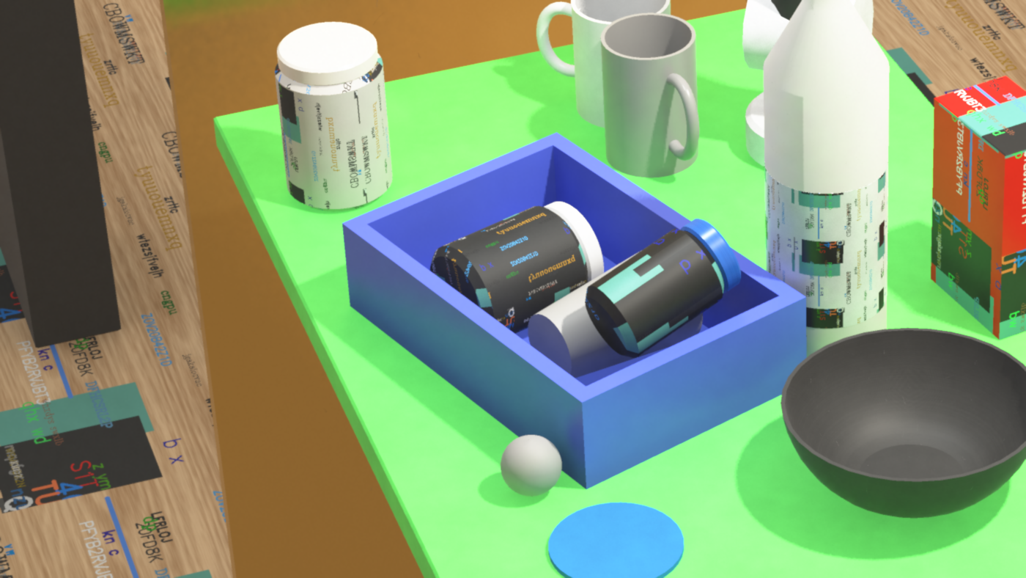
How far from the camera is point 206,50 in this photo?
2.90 metres

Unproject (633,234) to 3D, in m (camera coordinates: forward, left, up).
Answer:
(2.534, -0.091, 0.041)

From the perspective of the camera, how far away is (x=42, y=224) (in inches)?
162.28

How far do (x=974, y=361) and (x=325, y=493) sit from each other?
0.99m

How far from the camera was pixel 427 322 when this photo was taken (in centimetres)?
245.1

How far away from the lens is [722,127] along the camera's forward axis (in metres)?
2.74

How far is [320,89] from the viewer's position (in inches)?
102.30

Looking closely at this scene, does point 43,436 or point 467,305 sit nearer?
point 467,305

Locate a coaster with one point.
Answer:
(616, 543)

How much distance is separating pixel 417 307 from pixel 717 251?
9.25 inches

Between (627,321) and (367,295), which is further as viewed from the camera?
(367,295)

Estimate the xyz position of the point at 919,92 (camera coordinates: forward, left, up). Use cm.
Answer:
(276.9, -33.6, 16.3)

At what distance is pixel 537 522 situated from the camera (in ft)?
7.59

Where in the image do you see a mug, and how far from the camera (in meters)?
[650,94], 2.638 meters

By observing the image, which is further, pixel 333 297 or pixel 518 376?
pixel 333 297

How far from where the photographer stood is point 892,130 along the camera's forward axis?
272.0 cm

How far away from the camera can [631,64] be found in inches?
103.38

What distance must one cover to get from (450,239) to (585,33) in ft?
0.81

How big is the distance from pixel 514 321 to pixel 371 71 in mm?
272
